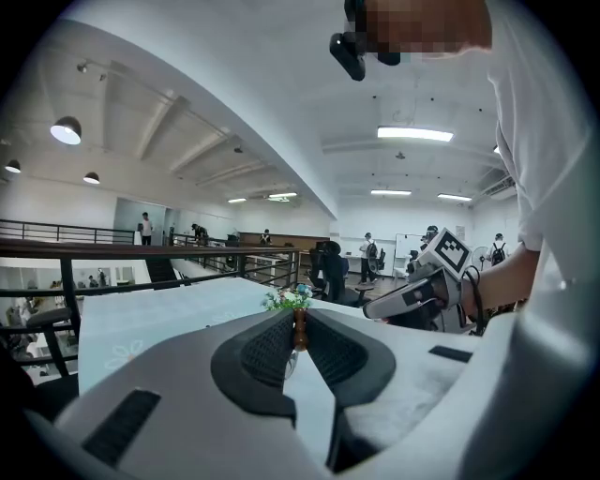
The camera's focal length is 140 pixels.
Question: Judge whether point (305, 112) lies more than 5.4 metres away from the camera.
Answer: nope

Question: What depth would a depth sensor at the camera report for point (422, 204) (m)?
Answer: around 4.57 metres

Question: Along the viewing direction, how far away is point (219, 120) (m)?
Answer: around 1.02 metres

